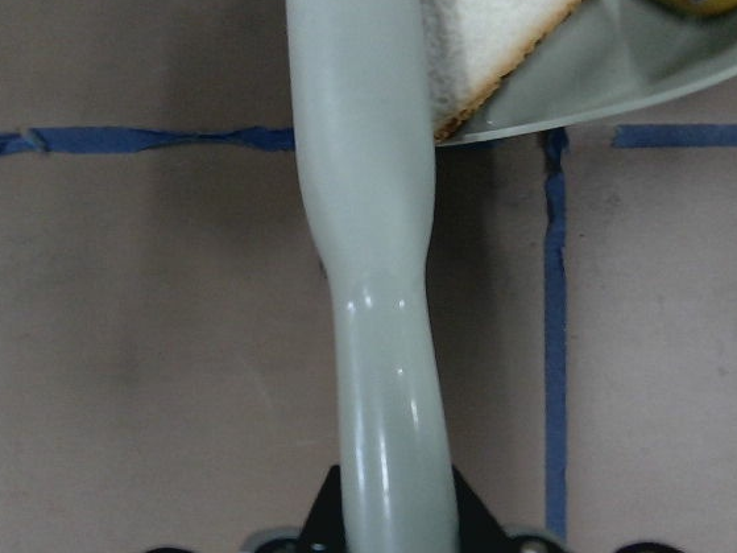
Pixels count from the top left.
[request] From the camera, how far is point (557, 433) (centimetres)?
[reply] Roughly 27.1cm.
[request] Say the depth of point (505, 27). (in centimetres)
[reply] The depth is 20.8cm.
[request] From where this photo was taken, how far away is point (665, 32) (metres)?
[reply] Depth: 0.251m.
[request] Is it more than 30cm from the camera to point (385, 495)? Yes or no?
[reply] No.
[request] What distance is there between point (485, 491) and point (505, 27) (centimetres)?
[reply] roughly 18.6cm
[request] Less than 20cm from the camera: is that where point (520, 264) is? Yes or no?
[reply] No.
